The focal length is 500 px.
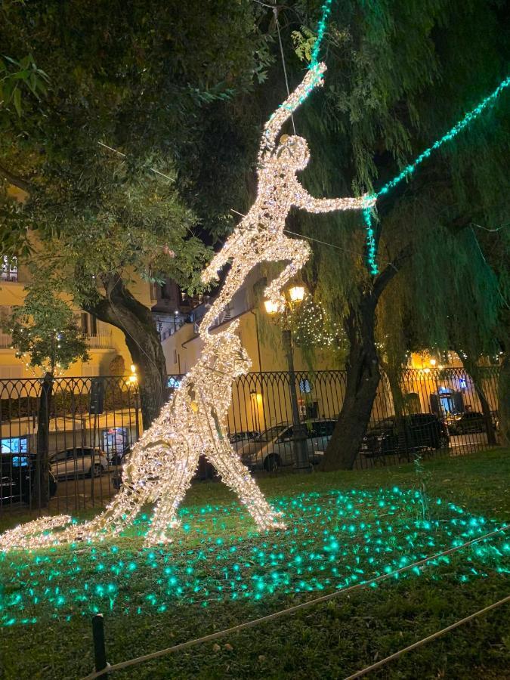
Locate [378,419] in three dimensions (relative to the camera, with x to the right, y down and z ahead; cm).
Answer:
(310, 199, 1256)

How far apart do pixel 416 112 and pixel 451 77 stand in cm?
100

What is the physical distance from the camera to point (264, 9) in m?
6.83

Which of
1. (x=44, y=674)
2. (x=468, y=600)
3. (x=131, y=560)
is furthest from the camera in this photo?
(x=131, y=560)

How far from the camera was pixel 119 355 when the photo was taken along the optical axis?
879 inches

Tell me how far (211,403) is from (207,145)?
342cm

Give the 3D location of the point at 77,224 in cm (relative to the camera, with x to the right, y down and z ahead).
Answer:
(-234, -153, 662)

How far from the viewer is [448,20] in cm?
745

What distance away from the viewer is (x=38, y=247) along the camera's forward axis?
12766mm

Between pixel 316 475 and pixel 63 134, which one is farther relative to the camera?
pixel 316 475

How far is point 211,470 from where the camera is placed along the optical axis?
11.1 metres

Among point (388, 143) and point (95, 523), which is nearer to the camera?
point (95, 523)

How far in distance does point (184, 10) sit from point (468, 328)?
7.36 m

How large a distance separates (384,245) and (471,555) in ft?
24.3

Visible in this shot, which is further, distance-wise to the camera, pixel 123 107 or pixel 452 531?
pixel 123 107

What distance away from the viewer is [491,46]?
7.50 metres

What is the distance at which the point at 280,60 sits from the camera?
779cm

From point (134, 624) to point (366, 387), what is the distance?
7775 millimetres

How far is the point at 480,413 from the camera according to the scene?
14.8 metres

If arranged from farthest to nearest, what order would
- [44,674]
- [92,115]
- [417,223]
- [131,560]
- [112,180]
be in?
1. [417,223]
2. [112,180]
3. [92,115]
4. [131,560]
5. [44,674]

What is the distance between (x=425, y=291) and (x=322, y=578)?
6447 mm

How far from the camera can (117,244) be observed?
27.2ft

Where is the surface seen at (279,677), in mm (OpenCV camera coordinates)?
(113, 1578, 2348)
